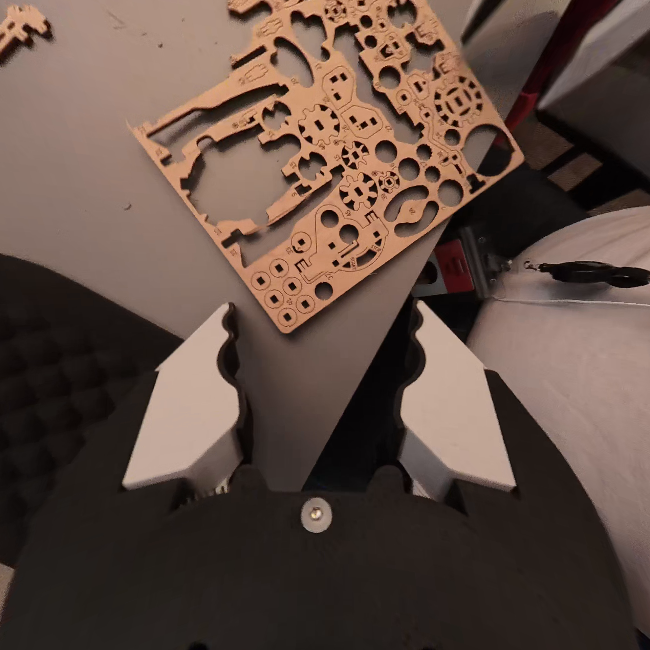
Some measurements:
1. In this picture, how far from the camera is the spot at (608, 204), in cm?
72.6 cm
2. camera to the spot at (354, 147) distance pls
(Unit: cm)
15.6 cm
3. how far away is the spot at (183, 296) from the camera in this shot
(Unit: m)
0.150 m
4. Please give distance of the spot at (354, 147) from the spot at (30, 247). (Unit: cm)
18.2 cm
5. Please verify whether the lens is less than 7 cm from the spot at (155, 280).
no
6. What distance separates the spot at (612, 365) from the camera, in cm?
16.8 cm
